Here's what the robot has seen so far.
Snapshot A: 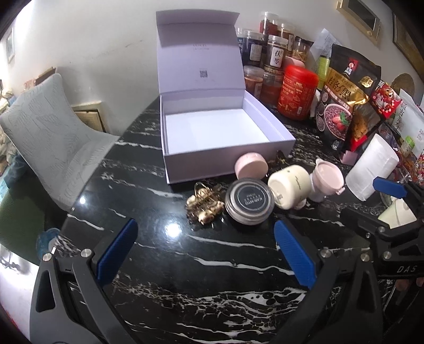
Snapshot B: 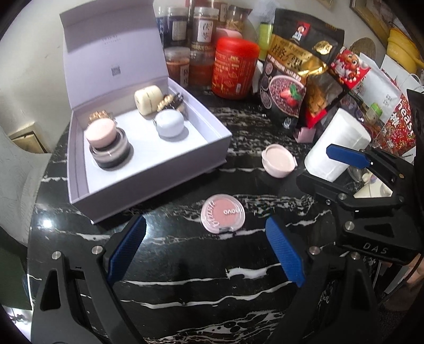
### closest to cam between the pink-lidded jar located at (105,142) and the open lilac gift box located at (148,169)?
open lilac gift box

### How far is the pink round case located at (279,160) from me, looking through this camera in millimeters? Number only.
251

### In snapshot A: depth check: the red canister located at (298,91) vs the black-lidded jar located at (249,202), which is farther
red canister

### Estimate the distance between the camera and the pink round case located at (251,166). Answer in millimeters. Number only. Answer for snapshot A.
227

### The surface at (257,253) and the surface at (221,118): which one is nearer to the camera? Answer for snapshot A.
surface at (257,253)

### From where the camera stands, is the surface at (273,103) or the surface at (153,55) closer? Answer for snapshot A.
surface at (273,103)

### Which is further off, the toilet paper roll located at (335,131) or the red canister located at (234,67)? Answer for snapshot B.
red canister

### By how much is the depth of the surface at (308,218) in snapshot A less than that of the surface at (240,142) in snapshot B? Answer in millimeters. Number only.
80

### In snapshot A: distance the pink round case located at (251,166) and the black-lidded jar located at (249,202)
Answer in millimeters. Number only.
55

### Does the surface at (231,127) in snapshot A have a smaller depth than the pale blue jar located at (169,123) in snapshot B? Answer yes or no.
No

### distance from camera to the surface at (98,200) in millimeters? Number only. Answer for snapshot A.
221

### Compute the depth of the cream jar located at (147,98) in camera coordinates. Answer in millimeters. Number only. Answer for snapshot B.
271

